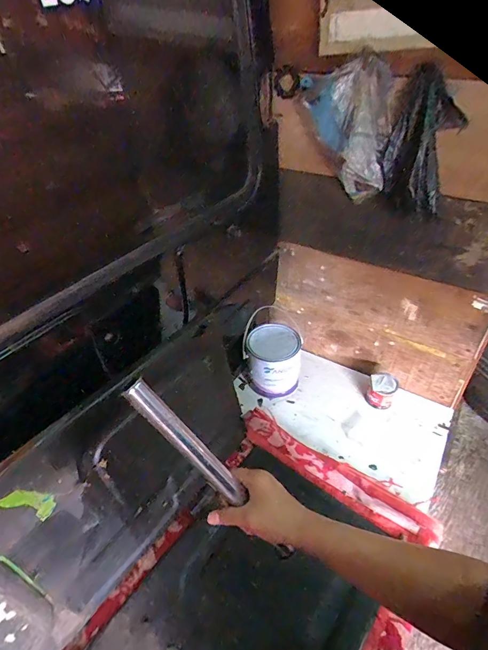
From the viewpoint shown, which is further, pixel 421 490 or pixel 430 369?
pixel 430 369

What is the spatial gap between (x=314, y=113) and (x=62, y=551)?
87.2cm

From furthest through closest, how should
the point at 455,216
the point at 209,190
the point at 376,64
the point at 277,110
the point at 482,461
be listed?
the point at 482,461 > the point at 209,190 > the point at 277,110 > the point at 455,216 > the point at 376,64

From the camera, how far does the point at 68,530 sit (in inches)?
21.34

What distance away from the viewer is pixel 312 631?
24.18 inches

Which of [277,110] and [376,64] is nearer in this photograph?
[376,64]

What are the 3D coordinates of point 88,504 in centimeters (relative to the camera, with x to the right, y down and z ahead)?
(-24.1, 27.8, 56.2)

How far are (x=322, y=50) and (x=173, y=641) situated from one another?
1052 mm

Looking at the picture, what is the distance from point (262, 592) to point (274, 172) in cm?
85.1

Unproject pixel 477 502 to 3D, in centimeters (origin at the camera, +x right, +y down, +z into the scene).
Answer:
(86.6, 66.0, 134.6)

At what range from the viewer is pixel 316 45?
0.655 metres

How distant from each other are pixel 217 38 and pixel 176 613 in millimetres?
1012

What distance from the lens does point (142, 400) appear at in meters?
0.392

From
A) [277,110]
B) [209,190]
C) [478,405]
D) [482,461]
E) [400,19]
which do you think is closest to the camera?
[400,19]

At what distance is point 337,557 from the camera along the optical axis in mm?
418

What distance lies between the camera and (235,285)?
1.107 metres

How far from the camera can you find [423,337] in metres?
0.873

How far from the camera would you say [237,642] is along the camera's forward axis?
60.5 centimetres

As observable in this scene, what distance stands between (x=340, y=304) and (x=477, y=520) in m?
1.016

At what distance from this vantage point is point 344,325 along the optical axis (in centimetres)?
99.9

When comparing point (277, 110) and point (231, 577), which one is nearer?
point (231, 577)

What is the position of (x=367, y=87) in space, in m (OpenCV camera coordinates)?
(0.215, -0.414, 0.633)

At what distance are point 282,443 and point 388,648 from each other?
38.6 cm
